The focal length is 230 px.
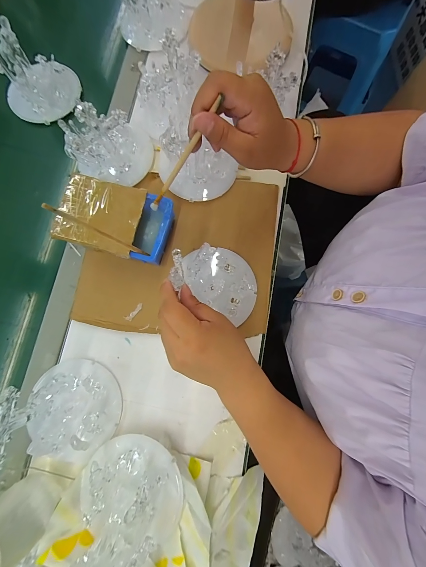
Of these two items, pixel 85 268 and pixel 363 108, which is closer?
pixel 85 268

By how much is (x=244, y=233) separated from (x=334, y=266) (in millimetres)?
153

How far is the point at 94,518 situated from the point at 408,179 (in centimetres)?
55.8

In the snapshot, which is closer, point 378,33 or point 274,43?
point 274,43

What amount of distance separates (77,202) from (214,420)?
0.364 metres

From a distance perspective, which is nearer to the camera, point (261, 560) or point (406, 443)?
point (406, 443)

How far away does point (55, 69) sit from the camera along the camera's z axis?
41.1 cm

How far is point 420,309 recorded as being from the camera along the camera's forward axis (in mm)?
187

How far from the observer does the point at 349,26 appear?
808 millimetres

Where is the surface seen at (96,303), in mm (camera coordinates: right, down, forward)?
(-181, 32, 363)

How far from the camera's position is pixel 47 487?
0.982 ft

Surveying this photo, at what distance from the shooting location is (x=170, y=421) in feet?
1.079

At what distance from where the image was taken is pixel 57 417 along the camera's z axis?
315 millimetres

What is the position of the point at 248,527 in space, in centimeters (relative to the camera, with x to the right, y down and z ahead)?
(4.7, 32.1, 30.7)

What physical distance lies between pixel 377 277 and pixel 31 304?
474mm

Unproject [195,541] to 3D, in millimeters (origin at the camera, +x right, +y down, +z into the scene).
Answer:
(-21, 303, 273)

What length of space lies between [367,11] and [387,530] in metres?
1.288

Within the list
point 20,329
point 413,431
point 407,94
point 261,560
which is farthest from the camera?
point 407,94

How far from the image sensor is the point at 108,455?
310 millimetres

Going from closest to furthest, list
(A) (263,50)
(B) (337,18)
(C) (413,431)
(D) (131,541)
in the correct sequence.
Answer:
(C) (413,431), (D) (131,541), (A) (263,50), (B) (337,18)

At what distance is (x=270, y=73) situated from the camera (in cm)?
31.1

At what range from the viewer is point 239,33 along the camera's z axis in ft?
1.387

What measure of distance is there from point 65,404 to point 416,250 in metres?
0.441
